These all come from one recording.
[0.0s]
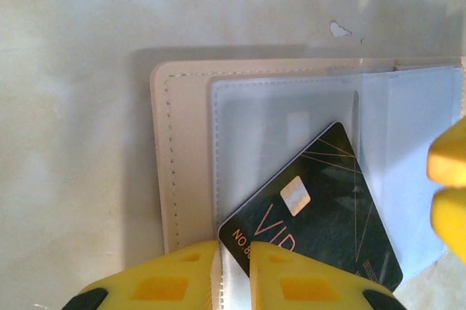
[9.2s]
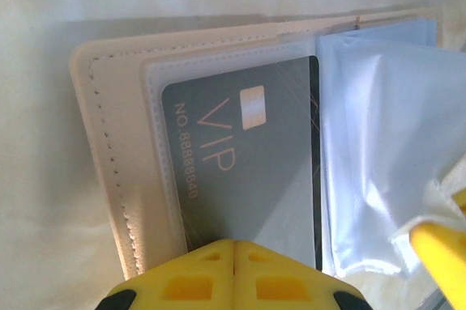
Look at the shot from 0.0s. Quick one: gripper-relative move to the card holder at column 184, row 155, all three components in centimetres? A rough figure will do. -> 1 centimetre left, 3 centimetres up and 1 centimetre forward
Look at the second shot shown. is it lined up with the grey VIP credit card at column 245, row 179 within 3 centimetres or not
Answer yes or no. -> Yes
